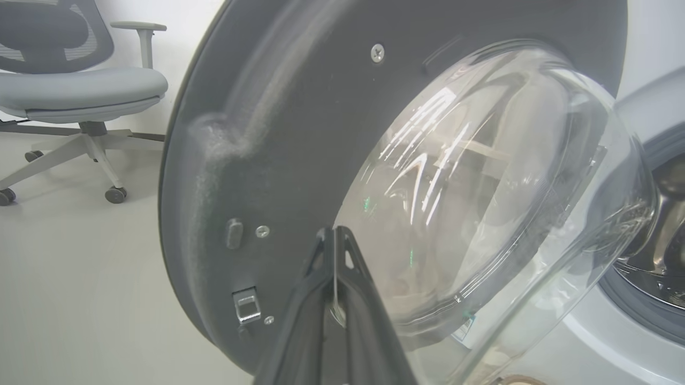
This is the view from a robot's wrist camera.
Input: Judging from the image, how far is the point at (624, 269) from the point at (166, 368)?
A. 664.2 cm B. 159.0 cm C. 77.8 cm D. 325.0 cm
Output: C
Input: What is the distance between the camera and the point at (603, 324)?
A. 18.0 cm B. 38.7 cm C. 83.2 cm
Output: B
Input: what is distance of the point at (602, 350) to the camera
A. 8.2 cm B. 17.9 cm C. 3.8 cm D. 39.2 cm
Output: D
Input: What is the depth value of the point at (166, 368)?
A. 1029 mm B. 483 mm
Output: B
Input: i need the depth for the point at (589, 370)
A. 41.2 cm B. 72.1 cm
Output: A
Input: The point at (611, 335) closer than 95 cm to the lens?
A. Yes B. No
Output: A
